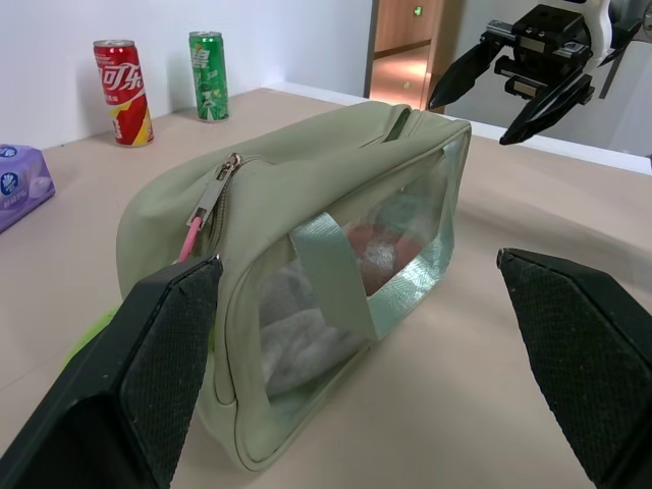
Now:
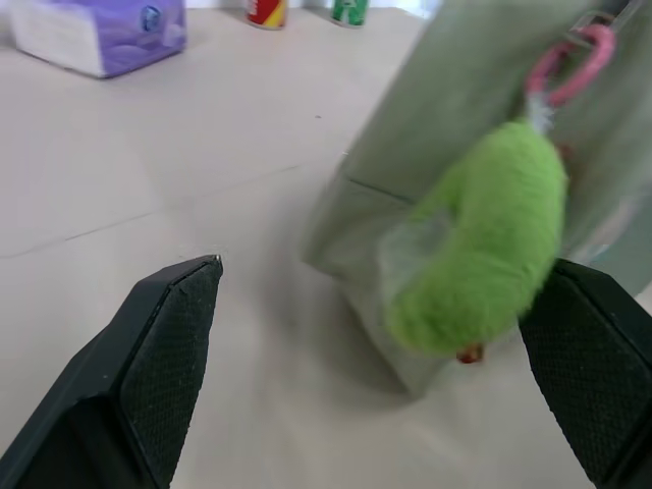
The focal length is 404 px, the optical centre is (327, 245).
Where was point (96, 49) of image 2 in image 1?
out of view
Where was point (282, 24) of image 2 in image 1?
[151, 139]
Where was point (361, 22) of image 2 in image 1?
[226, 116]
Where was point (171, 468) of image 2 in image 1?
on the gripper
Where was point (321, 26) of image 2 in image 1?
[190, 128]
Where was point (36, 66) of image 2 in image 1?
out of view
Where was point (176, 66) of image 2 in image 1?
[49, 212]
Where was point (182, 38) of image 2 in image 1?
[50, 185]
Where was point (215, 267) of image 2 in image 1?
on the gripper
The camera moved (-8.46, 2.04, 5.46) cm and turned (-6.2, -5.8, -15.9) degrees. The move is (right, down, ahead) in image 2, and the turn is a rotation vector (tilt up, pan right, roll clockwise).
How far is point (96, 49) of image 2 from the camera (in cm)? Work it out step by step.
Match in image 1: out of view, so can't triangulate
Depth ≈ 34.2 cm
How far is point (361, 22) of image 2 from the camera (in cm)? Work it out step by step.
Match in image 1: (226, 116)
Lens distortion: small
With the camera's turn undone = (226, 116) rotated by (6.2, 5.8, 15.9) degrees = (311, 51)
Parallax in x = 311 - 361 = -50 px
Pixels from centre = 311 - 327 = -16 px
Depth = (focal length · move right - pixels from centre · move ahead) / parallax = (404 · (-8.46) - (-16) · 5.46) / (-50) = (-3417.84 - (-87.36)) / (-50) = -3330.48 / (-50) = 66.6 cm
